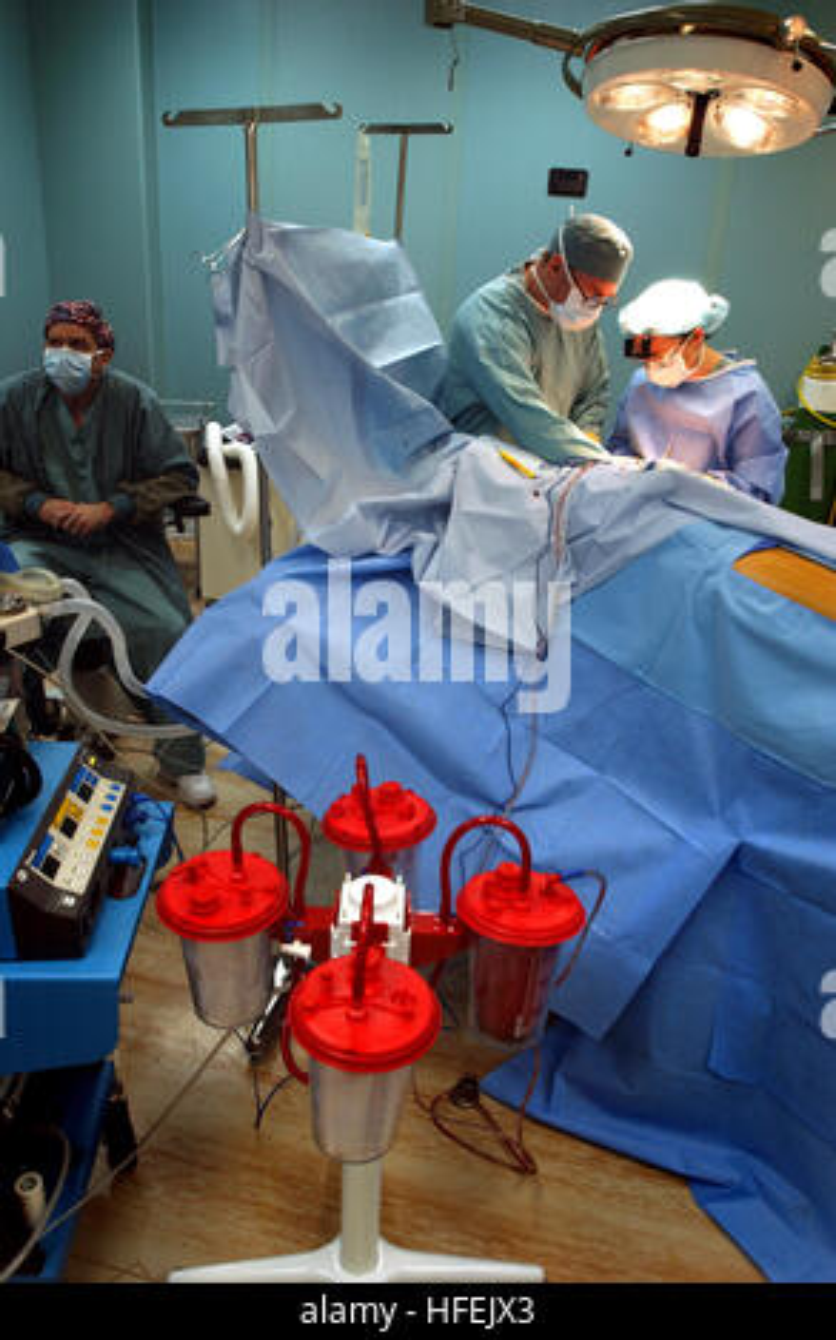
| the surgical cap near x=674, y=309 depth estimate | 2.97 m |
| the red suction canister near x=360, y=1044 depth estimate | 1.29 m |
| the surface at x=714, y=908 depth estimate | 1.84 m |
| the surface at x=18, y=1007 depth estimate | 1.54 m |
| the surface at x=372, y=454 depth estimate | 2.43 m |
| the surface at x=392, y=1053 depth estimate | 1.29 m |
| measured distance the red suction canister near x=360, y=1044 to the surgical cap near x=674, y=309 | 2.35 m |
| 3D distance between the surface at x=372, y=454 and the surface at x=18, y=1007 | 1.40 m |
